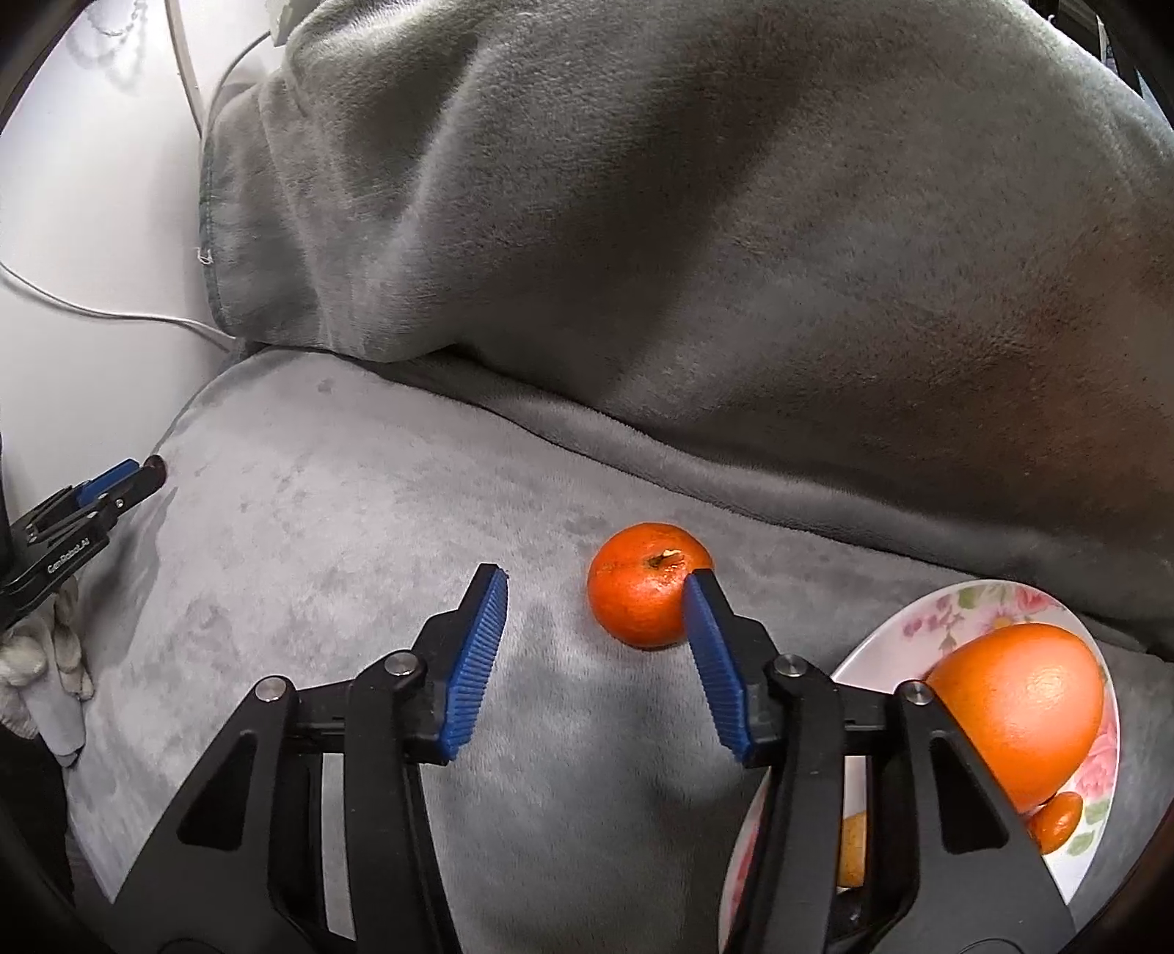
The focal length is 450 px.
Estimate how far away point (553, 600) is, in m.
0.16
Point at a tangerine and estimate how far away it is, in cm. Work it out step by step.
Location: (637, 571)
Endpoints: (620, 640), (668, 525)
Apparent size = sqrt((668 - 620)^2 + (640 - 525)^2) = 125 px
Actual size: about 3.9 cm
Distance = focal length * actual size / apparent size = 450 * 3.9 / 125 = 14.0 cm
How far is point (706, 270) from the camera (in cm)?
12.3
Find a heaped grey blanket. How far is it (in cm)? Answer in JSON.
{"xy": [858, 256], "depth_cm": 8.8}
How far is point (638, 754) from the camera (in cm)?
12.2
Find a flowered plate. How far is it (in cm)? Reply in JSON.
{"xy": [931, 627], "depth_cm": 10.8}
